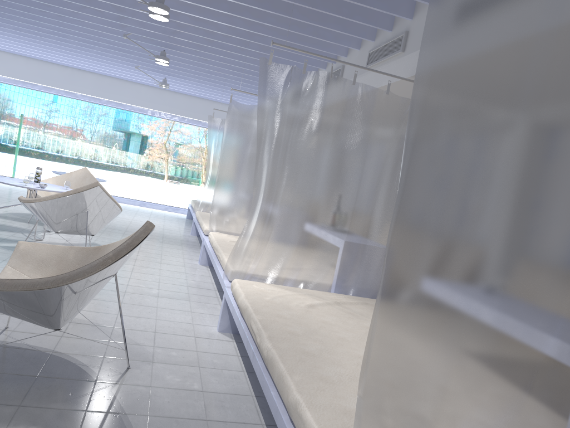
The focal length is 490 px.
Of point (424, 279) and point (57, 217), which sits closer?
point (424, 279)

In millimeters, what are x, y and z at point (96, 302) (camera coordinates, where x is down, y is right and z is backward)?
(617, -1317, -3450)

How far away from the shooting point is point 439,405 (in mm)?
1272

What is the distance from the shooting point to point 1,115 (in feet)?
36.1

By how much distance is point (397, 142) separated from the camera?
3591 millimetres

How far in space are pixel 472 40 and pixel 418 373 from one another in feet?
2.75

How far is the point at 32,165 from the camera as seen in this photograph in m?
11.2

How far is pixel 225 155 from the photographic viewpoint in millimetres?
5462

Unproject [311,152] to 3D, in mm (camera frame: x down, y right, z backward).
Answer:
(-423, 186, -3397)

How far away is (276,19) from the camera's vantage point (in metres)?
4.49

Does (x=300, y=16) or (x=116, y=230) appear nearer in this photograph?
(x=300, y=16)

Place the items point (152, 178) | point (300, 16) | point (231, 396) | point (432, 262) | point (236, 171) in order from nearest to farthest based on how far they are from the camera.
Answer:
point (432, 262)
point (231, 396)
point (300, 16)
point (236, 171)
point (152, 178)

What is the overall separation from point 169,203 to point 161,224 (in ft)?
13.2

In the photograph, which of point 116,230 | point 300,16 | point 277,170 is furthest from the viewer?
point 116,230

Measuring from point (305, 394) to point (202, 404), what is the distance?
2.71 feet

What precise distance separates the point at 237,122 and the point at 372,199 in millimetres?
2362

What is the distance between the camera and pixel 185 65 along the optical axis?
7.37m

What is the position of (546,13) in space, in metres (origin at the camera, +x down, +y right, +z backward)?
(-0.51, 0.66, -1.25)

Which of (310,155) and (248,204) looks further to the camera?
(248,204)

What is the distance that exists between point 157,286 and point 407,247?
3335 millimetres

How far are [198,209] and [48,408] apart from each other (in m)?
5.77

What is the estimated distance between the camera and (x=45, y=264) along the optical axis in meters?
2.70

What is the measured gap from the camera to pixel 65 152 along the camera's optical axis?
11.4 metres
